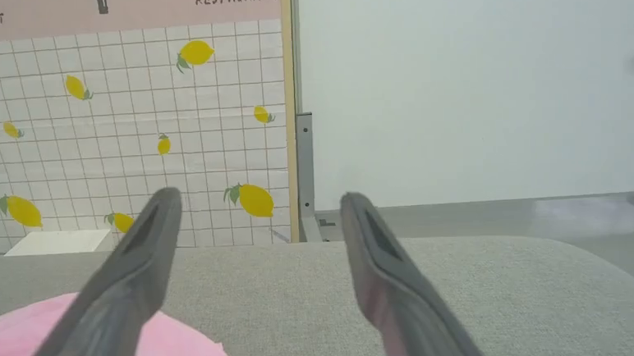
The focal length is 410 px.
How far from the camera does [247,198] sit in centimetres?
96.1

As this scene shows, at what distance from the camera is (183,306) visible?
14.17 inches

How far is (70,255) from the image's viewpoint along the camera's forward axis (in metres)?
0.451

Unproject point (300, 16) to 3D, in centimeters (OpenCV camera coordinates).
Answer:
(-4.0, -39.4, 98.6)

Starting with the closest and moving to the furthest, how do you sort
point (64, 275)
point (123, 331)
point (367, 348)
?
point (123, 331)
point (367, 348)
point (64, 275)

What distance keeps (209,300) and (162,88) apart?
62.1 centimetres

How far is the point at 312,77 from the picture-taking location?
41.12 inches

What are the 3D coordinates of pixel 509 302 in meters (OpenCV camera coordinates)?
(0.164, 0.107, 0.385)

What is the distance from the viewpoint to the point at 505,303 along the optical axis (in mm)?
385

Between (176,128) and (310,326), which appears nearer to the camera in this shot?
(310,326)

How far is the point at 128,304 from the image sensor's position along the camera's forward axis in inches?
2.92

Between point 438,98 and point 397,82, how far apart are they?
0.377ft

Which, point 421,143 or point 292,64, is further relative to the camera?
point 421,143

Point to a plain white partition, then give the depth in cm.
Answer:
(500, 34), 106.0 cm

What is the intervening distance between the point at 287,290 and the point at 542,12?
3.311 feet

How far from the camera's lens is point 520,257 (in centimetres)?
46.6

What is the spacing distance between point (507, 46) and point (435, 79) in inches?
7.28

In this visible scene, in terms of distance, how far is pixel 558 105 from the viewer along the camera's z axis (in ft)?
3.757
